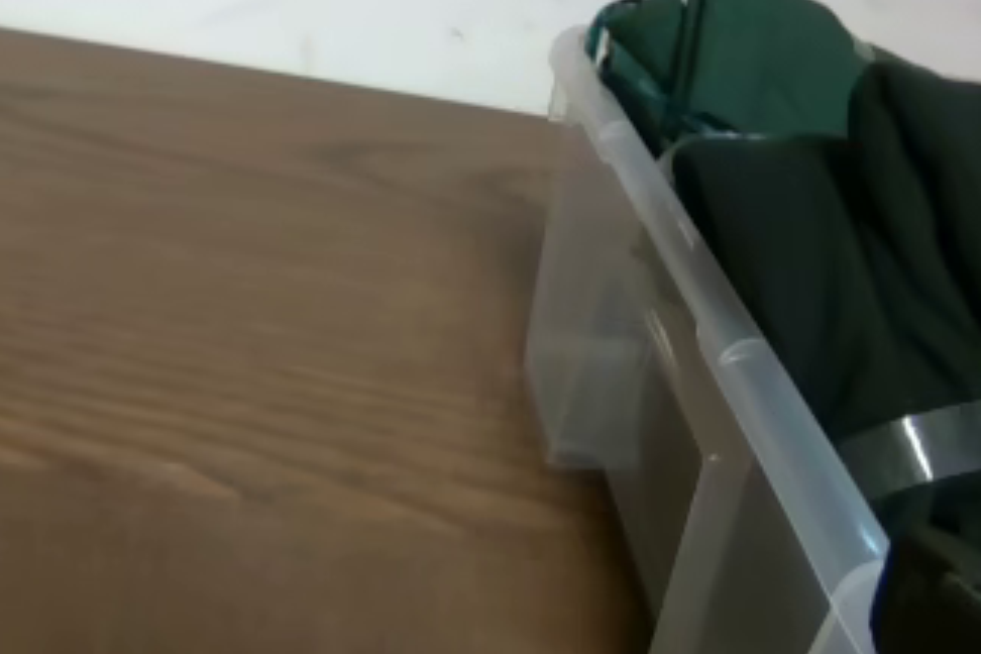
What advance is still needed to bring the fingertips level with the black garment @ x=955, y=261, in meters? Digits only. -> 0.103
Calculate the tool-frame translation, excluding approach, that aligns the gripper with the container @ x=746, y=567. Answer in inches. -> 3.0 right, then 3.2 down
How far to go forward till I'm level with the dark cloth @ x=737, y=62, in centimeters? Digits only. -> 21.6
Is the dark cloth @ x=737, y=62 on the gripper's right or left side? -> right
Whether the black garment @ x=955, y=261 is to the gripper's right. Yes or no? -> Yes.
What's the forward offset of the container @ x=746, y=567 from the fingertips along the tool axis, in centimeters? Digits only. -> 8.4
